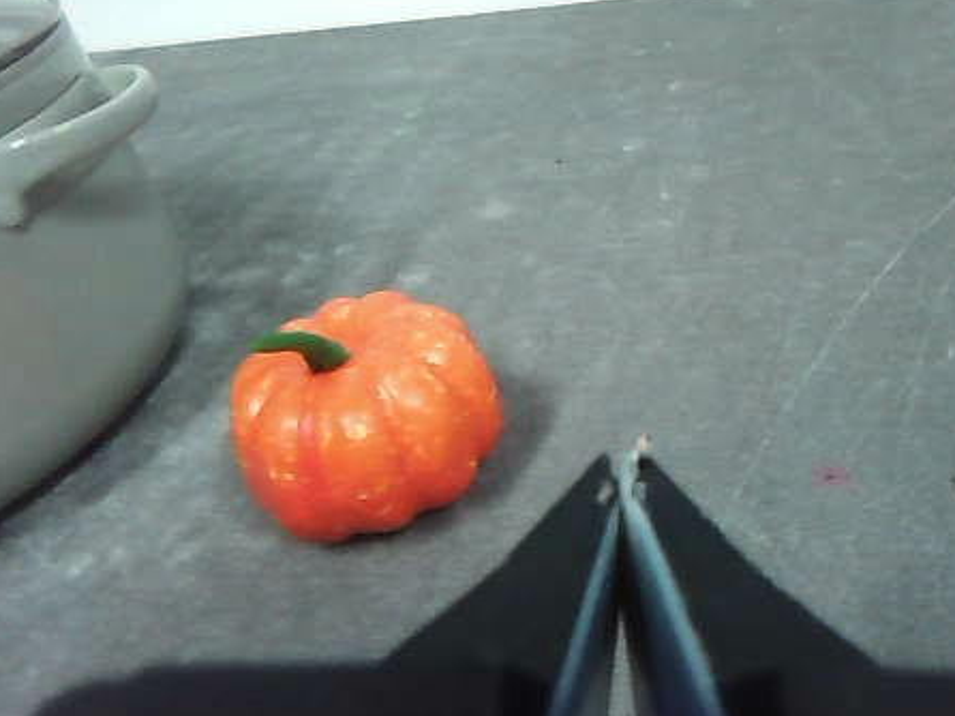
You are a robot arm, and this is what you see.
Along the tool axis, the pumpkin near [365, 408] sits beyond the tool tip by 5.1 inches.
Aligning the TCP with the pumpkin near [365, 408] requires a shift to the left.
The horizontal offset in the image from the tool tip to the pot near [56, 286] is 7.2 inches left.
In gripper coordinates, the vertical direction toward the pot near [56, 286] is down.
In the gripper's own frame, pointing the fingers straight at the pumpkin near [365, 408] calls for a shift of 2.9 inches left and 2.3 inches down.
